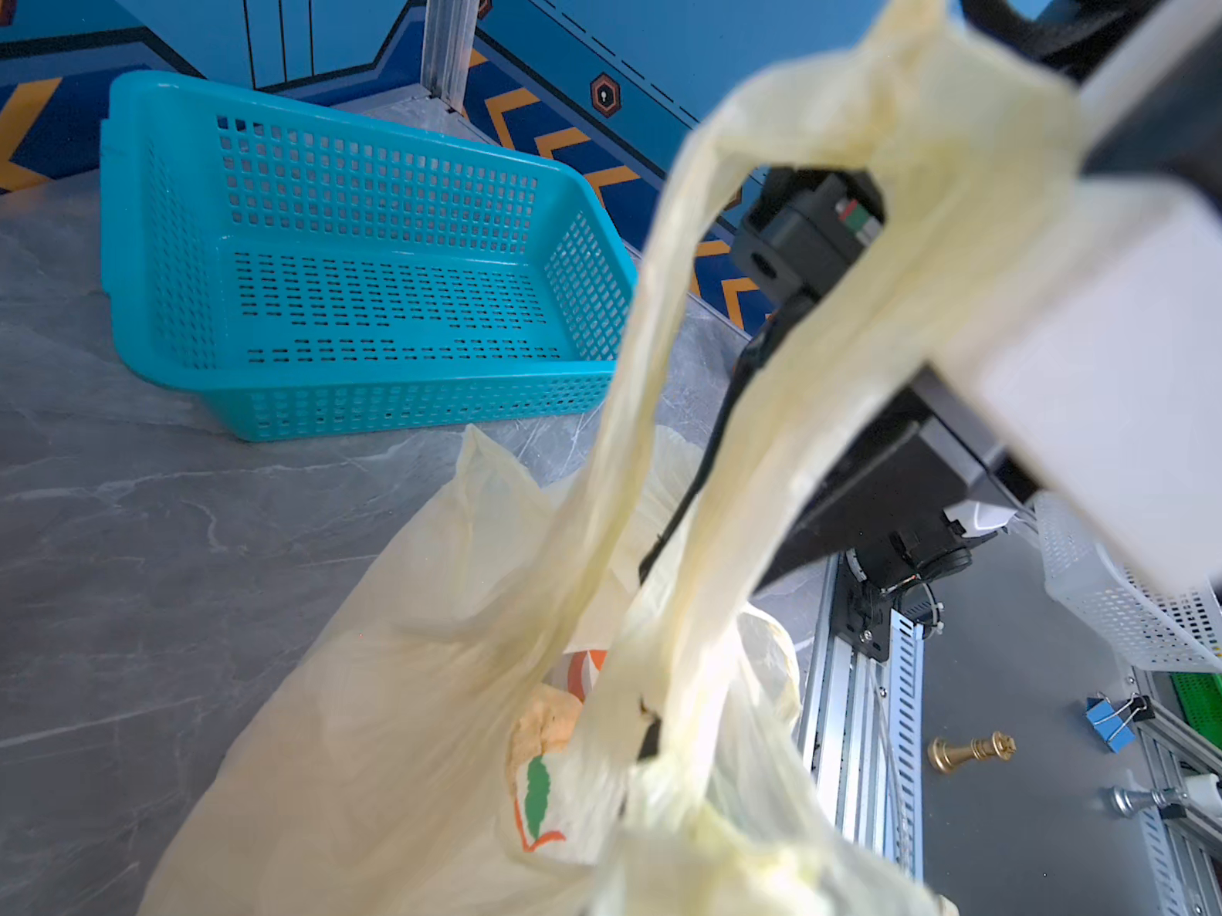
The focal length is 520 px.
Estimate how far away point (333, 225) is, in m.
0.469
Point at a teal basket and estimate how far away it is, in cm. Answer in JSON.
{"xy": [355, 275], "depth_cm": 47.4}
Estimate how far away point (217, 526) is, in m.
0.327
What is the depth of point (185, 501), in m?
0.326
